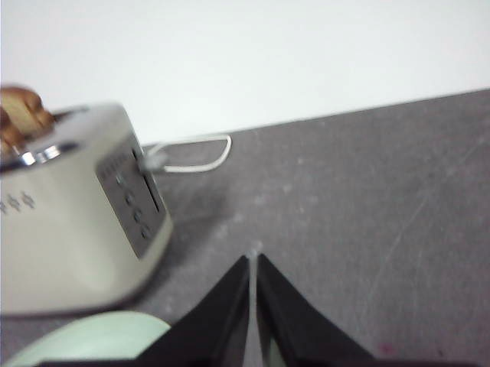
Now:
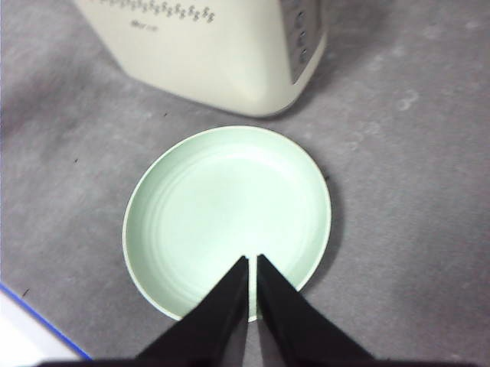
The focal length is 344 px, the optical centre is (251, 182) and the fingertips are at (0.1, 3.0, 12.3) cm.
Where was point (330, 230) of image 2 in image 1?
out of view
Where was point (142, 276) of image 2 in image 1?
out of view
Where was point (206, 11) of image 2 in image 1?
[24, 199]
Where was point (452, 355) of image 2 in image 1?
out of view
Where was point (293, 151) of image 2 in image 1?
[155, 327]
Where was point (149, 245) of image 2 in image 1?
out of view
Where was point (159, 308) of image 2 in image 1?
out of view
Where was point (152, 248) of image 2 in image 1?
out of view
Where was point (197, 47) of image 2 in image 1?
[25, 241]
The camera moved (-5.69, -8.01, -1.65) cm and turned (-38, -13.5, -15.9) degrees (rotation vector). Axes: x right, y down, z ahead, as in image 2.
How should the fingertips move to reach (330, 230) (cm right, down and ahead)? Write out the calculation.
In image 1: out of view, so can't triangulate
Depth by eye ~ 32.4 cm
Right of the camera = (x - centre x) * depth / focal length = (330 - 251) * 32.4 / 344 = 7.4 cm
Down from the camera = (y - centre y) * depth / focal length = (230 - 182) * 32.4 / 344 = 4.5 cm
From the fingertips = (right, down, depth) - fingertips = (7.4, 4.5, 32.4) - (0.1, 3.0, 12.3) = (7.3, 1.5, 20.1) cm
If I closed now, would that point be between the fingertips? no
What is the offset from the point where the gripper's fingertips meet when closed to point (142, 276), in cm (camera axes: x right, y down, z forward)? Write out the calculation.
In image 1: out of view, so can't triangulate
Depth by eye ~ 31.7 cm
Right of the camera ~ -9.9 cm
Down from the camera ~ 8.6 cm
From the fingertips = (right, down, depth) - fingertips = (-9.9, 8.6, 31.7) - (0.1, 3.0, 12.3) = (-10.0, 5.6, 19.4) cm
If I closed now, would that point be between the fingertips? no
